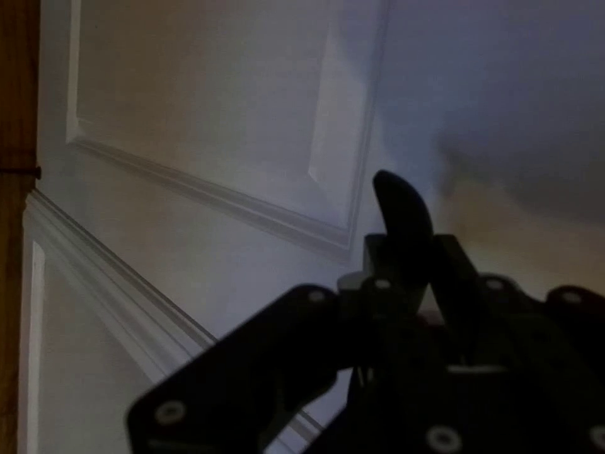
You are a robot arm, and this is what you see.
How far is the spot at (404, 211) from where the picture was taken? (Unit: centimeters) Digits only.
Answer:
17.0
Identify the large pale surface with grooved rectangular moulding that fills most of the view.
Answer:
It looks like a white panelled door or cabinet front.
how far away is the surface at (457, 205) from the camera in this shot
(Unit: centimeters) Digits only.
Answer:
21.4
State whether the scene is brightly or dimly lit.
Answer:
The scene is dimly lit, with shadows across the pale panels.
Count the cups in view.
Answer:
None, there are no cups.
From where the camera is, is the surface at (375, 29) the more distant one compared to the surface at (185, 129)? Return a boolean.
Answer:
False
How far does the surface at (106, 110) lie from the point of view of this shot? (Unit: centimeters) Digits only.
Answer:
59.1
